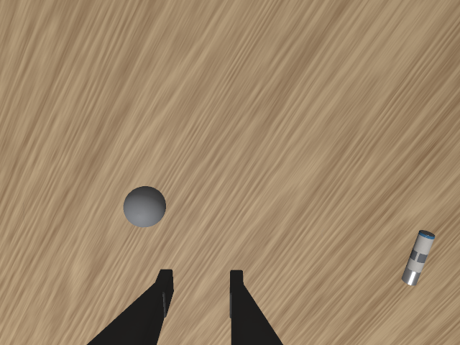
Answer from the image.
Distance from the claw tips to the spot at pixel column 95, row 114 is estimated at 13.6 cm.
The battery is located 17.7 cm from the end effector's fingertips.
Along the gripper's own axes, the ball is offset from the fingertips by 4.3 cm left, 1.5 cm up and 5.5 cm forward.
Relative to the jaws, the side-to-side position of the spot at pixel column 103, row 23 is 6.8 cm left.
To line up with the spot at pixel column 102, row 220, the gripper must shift left.
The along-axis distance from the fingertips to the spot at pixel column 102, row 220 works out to 8.2 cm.
